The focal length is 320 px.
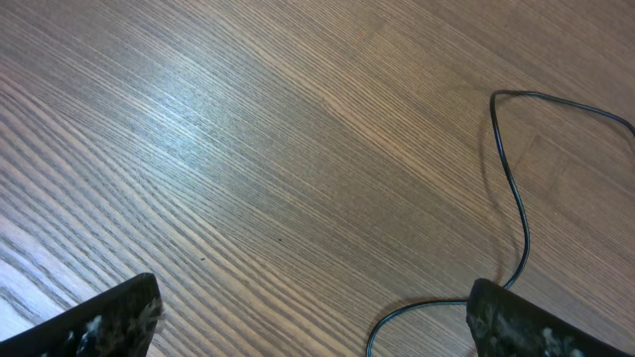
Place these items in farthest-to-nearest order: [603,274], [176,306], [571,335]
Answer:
1. [603,274]
2. [176,306]
3. [571,335]

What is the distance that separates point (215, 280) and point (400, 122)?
185 millimetres

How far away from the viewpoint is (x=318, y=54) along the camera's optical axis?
0.263m

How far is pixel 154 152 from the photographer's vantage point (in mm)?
230

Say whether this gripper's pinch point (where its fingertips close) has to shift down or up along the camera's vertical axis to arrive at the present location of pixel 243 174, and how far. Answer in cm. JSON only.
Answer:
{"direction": "up", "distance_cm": 3.8}

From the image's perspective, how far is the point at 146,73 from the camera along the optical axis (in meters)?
0.239

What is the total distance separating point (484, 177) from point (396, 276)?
11.2 cm

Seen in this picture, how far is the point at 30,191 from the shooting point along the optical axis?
0.701 ft

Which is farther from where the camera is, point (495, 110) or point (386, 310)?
point (495, 110)

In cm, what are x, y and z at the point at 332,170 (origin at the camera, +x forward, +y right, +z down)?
(24.7, 1.1, -0.7)

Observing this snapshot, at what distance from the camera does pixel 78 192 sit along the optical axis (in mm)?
218

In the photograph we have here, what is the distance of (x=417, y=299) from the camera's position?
0.239m

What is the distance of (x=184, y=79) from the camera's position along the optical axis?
24.2 centimetres

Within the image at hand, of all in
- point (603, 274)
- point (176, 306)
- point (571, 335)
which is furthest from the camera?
point (603, 274)

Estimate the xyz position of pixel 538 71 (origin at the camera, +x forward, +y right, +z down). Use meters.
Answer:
(0.294, 0.203, -0.100)

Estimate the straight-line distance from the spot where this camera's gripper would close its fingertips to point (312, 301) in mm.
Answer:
143

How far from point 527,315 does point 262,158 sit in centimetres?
19.7

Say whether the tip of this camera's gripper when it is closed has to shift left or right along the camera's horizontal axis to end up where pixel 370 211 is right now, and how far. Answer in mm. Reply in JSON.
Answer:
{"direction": "right", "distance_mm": 41}

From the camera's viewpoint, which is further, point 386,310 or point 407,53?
point 407,53

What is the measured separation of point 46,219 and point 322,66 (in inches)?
8.87

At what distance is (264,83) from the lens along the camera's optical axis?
0.251 meters

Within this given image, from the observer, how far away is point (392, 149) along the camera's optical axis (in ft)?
0.845

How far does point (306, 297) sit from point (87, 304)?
0.172m

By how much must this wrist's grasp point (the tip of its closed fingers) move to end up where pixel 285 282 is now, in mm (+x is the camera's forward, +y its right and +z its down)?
(132, -22, 39)

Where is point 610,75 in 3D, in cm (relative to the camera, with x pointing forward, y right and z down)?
(30.5, 28.1, -10.0)

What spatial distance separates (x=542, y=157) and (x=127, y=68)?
13.58 inches

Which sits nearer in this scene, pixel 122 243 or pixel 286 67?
pixel 122 243
